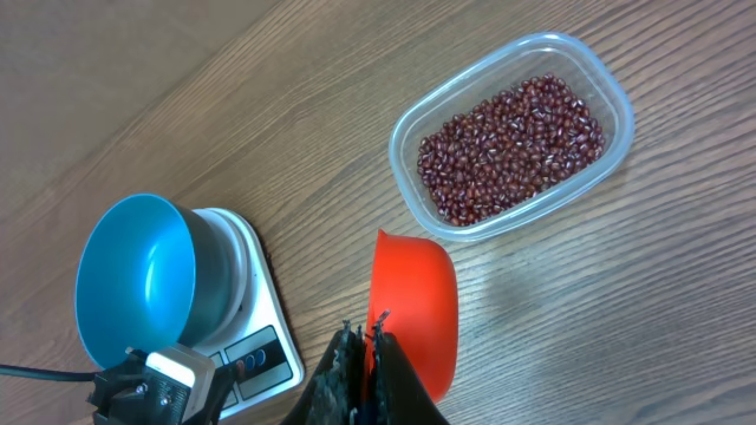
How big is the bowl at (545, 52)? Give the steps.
Actual size ≈ 15.7 cm
Edge pixels: (406, 202), (612, 77)
Apparent size = √((612 - 406)² + (202 - 77)²) = 241 px
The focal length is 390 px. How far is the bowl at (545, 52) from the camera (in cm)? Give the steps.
Distance from the camera = focal length · actual size / apparent size = 390 · 15.7 / 241 = 25.4 cm
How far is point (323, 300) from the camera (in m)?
0.384
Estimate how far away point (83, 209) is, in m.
0.580
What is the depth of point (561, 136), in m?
0.280
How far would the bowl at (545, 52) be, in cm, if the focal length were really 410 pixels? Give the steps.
Distance from the camera = focal length · actual size / apparent size = 410 · 15.7 / 241 = 26.7 cm
